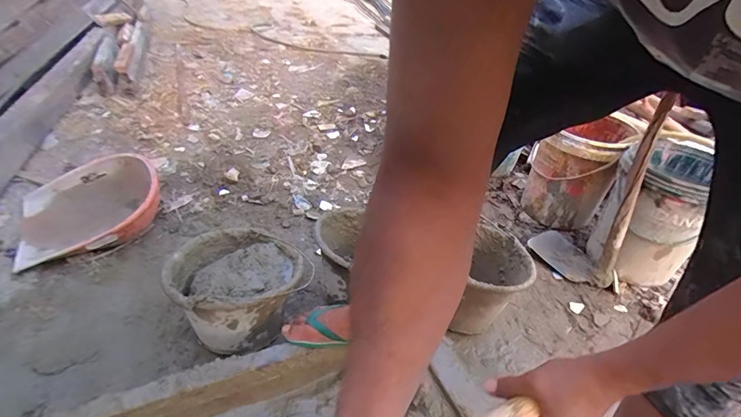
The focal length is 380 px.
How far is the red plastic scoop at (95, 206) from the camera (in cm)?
119.9
